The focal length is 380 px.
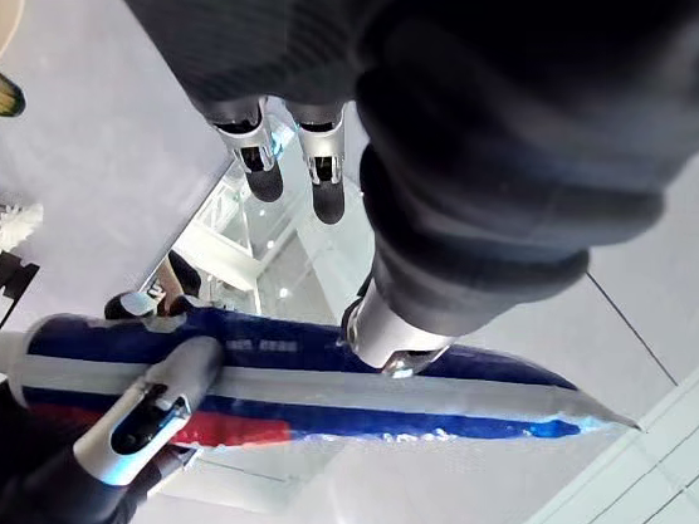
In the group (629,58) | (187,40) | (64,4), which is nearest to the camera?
(629,58)

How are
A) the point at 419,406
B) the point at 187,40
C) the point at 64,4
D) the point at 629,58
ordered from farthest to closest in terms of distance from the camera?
the point at 64,4 > the point at 419,406 > the point at 187,40 > the point at 629,58

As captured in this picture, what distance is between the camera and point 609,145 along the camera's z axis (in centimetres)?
4.9

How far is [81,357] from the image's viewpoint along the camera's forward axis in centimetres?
15.7

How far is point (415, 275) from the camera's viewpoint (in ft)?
0.24

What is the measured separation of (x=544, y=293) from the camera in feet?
0.24

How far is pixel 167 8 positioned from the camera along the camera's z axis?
86mm

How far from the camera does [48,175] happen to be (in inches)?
19.63

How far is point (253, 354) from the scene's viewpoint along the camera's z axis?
0.527 ft

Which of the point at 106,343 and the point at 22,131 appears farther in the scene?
the point at 22,131

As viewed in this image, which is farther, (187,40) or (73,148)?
(73,148)

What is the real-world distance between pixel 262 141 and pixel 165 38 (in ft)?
0.18

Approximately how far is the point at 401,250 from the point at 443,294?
13 mm

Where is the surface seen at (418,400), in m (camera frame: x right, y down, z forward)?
(0.028, 0.056, 0.151)

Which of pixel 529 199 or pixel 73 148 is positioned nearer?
pixel 529 199

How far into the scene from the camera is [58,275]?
56.5 centimetres

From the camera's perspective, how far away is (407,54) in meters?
0.06

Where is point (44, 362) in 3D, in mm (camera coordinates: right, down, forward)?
(-118, 39, 157)

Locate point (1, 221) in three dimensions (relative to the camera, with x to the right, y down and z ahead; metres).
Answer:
(-0.395, -0.046, 0.466)

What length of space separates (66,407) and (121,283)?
0.51m

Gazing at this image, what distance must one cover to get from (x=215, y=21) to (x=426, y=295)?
0.08 m

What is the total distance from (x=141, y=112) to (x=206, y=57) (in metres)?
0.47
